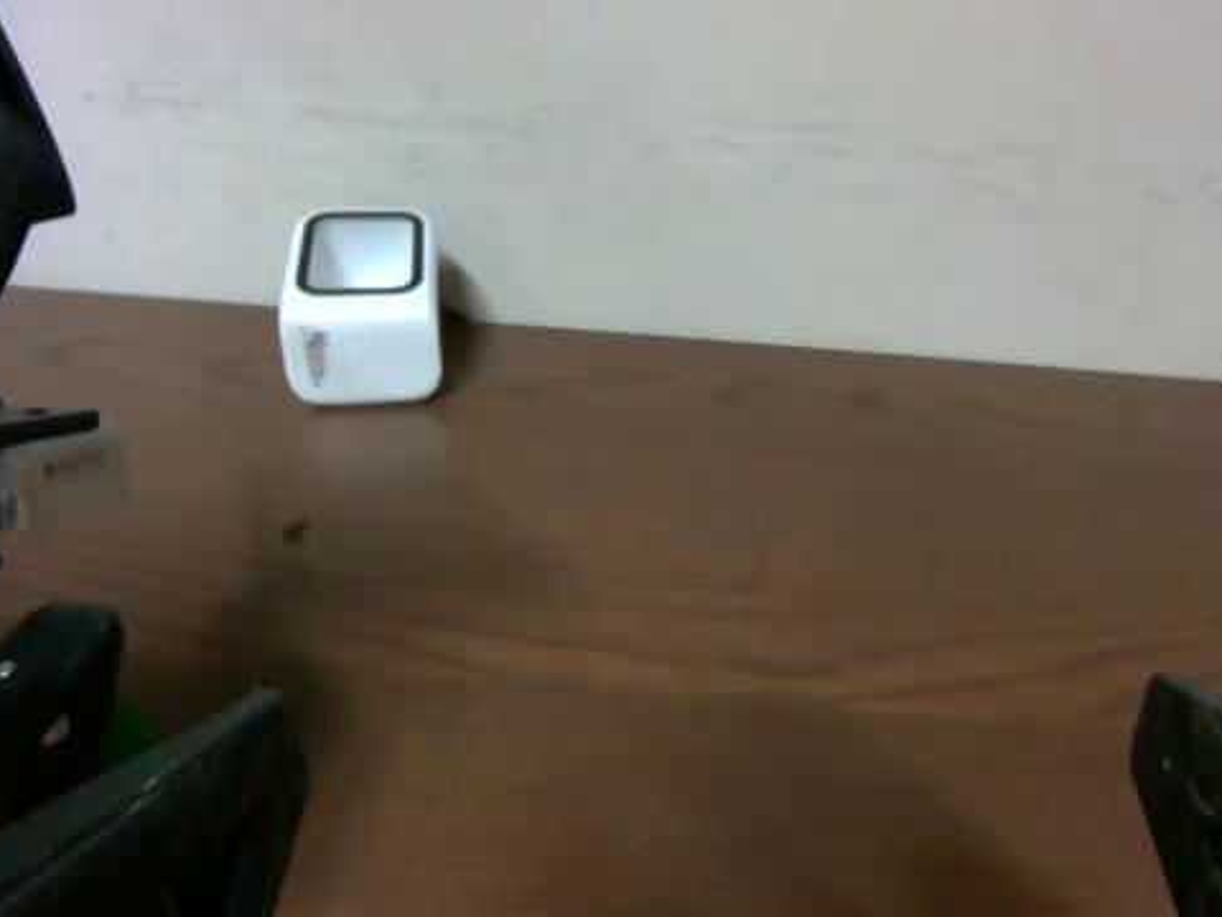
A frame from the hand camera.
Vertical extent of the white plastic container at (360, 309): 8.5 cm
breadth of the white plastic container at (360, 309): 8.3 cm
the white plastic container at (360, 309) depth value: 46.3 cm
